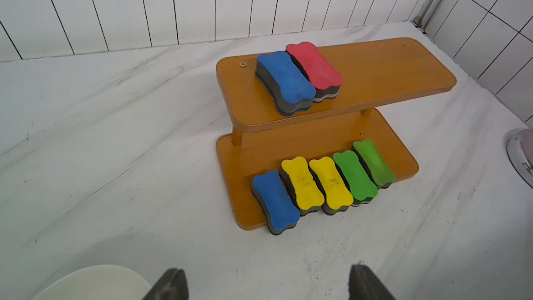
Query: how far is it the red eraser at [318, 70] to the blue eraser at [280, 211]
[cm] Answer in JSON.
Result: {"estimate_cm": 15.7}
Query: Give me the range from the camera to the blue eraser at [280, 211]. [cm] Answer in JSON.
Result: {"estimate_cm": 32.3}
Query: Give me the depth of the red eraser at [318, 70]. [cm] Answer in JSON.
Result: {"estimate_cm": 28.4}
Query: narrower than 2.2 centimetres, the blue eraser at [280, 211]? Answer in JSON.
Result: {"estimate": false}
